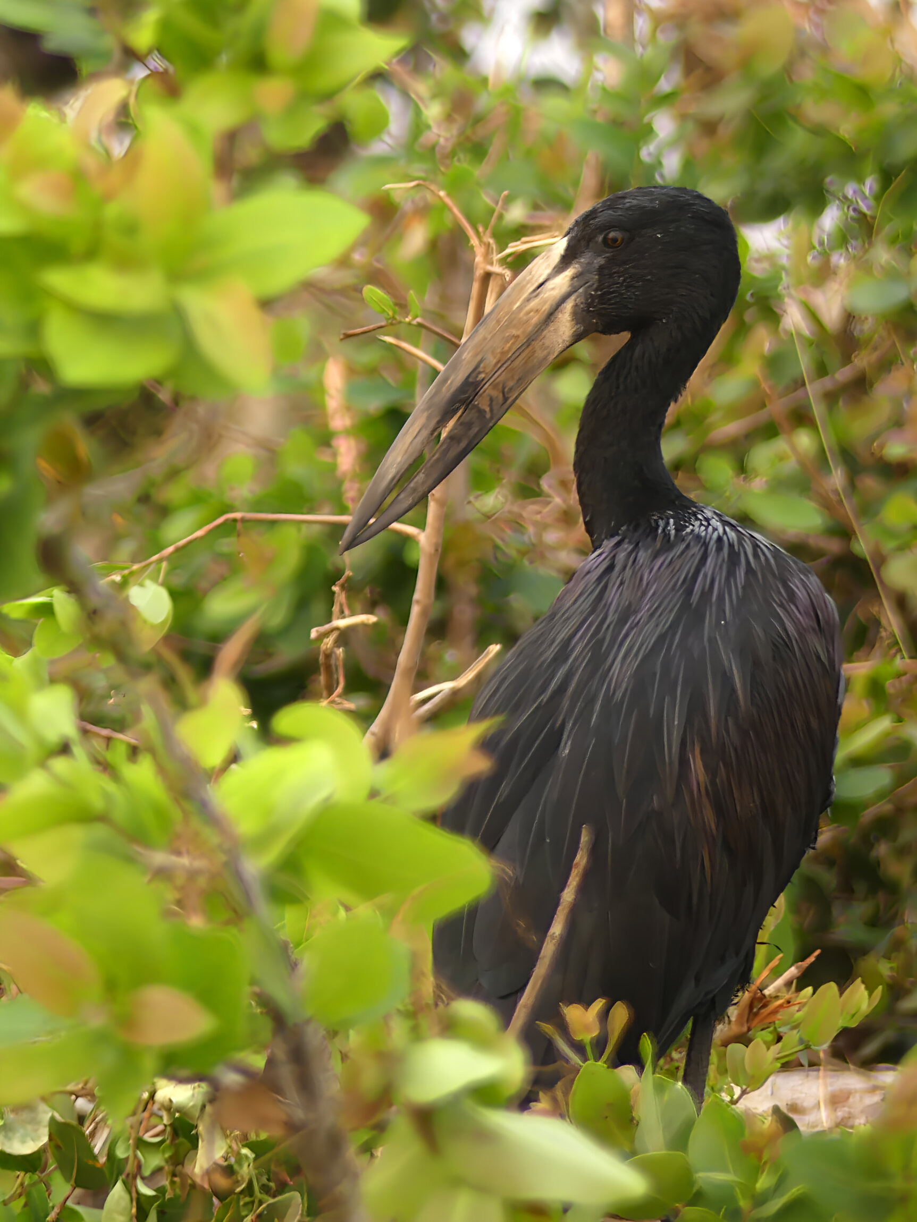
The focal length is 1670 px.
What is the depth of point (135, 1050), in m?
0.367
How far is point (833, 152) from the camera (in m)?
0.912
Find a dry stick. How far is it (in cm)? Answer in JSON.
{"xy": [429, 543], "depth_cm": 69.4}
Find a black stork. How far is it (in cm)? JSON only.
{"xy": [634, 652], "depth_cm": 78.2}
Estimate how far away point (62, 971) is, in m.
0.364
